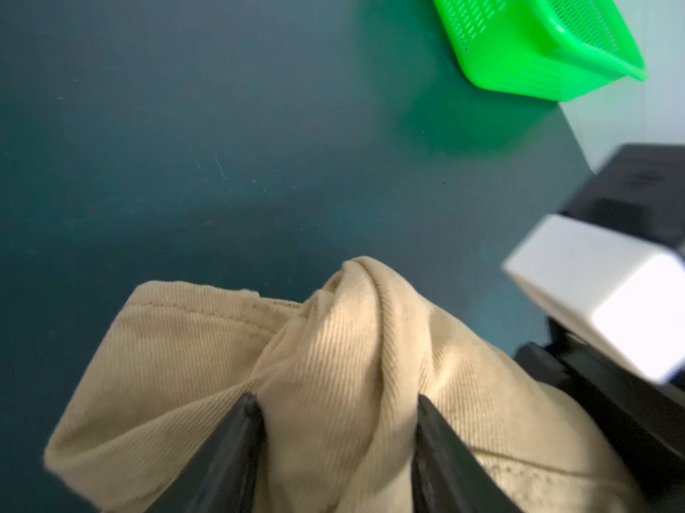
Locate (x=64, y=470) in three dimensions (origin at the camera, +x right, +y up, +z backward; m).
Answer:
(-0.085, -0.062, -0.087)

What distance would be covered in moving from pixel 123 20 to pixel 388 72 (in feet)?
0.653

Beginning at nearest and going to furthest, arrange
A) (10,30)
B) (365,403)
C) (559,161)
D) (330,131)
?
(365,403), (10,30), (330,131), (559,161)

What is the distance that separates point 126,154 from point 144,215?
0.101 feet

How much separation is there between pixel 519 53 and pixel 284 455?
14.22 inches

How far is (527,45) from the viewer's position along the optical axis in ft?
0.888

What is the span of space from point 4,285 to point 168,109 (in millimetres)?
103

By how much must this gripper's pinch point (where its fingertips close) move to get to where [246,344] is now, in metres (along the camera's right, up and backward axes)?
(-0.035, 0.017, -0.014)

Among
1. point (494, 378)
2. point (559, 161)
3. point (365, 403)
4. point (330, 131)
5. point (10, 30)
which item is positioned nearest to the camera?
point (365, 403)

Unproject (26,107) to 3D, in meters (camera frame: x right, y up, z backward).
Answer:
(-0.139, 0.062, -0.121)

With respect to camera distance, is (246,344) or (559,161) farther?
(559,161)

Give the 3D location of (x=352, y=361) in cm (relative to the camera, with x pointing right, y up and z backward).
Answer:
(0.3, -2.8, -8.3)

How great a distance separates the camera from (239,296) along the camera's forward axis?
0.381 feet

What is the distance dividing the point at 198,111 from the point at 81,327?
11.7 cm

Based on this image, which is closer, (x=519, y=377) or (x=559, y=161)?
(x=519, y=377)

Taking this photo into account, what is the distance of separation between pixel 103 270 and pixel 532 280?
0.535 ft

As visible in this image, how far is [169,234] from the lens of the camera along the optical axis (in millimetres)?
137

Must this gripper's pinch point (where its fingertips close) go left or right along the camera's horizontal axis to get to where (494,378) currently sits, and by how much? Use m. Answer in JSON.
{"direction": "right", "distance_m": 0.056}

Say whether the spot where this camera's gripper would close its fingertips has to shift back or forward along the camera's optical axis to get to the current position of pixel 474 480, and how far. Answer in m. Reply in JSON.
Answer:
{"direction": "back", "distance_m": 0.035}

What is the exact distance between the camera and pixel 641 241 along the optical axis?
7.1 cm

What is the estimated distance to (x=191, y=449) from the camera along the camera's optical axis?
0.291 feet

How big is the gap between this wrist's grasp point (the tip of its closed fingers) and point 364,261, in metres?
0.049

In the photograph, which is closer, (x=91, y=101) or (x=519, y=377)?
(x=519, y=377)

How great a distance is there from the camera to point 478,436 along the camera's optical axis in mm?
94

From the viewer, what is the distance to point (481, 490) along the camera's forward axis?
60 mm

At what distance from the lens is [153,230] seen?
0.440 ft

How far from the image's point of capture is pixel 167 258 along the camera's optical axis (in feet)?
0.440
